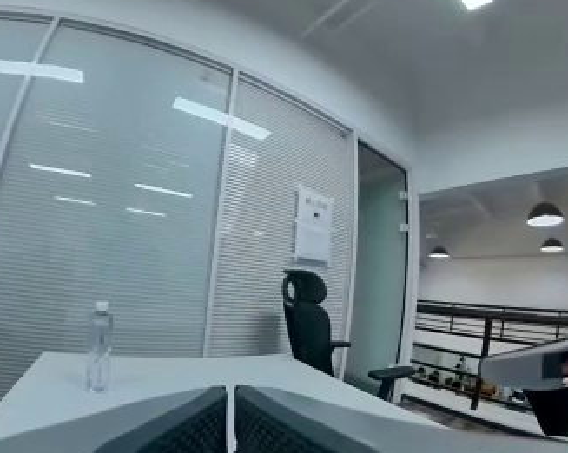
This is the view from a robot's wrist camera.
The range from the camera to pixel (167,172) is 1.21 m.
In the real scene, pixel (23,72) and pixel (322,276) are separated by 2.10 m, point to point.
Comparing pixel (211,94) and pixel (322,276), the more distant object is pixel (322,276).
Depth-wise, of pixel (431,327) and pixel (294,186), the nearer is pixel (294,186).
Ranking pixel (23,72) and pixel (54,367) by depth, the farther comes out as pixel (23,72).
